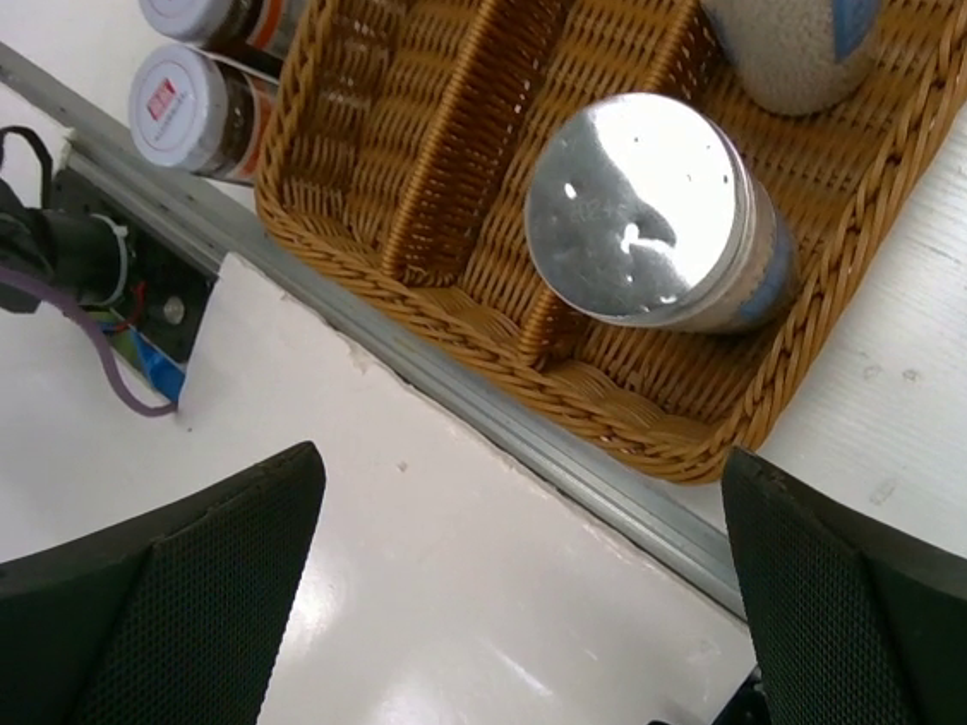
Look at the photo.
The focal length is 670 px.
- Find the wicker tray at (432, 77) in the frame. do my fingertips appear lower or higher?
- lower
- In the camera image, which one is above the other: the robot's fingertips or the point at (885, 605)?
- the robot's fingertips
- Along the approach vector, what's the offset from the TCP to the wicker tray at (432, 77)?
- 11.0 in
